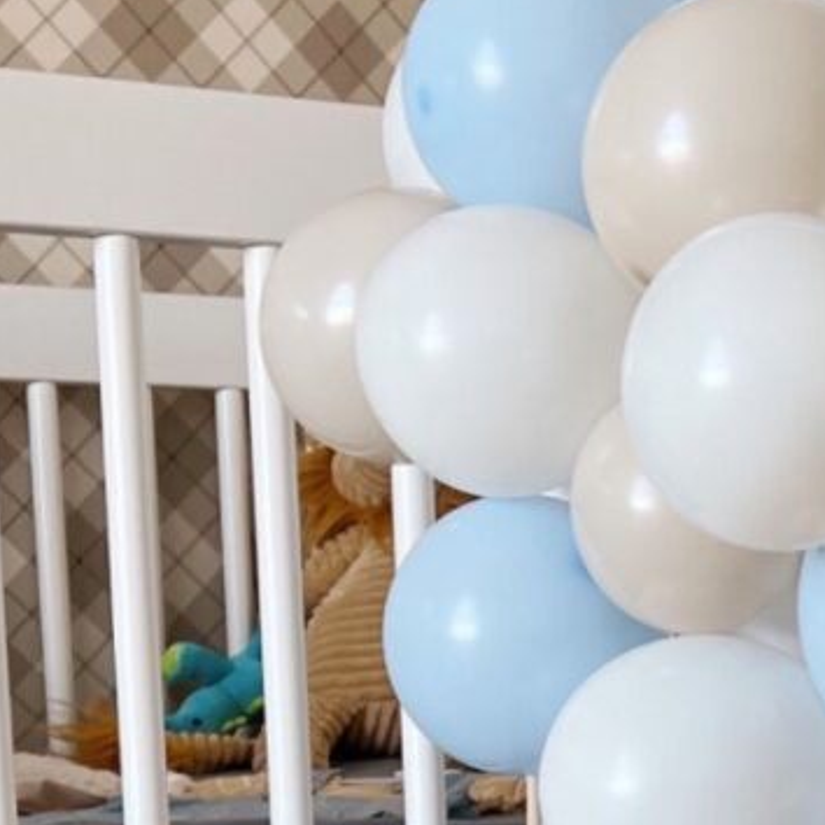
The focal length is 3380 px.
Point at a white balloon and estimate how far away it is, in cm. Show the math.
Position in the image: (779, 383)
Edges: (774, 215), (784, 546)
Size in pixels = sqrt((784 - 774)^2 + (546 - 215)^2) = 331 px
Real size ≈ 12.1 cm
Distance = focal length * real size / size in pixels = 3380 * 12.1 / 331 = 123.6 cm
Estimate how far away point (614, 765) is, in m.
1.321
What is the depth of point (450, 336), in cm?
133.8
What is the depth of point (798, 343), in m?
1.216
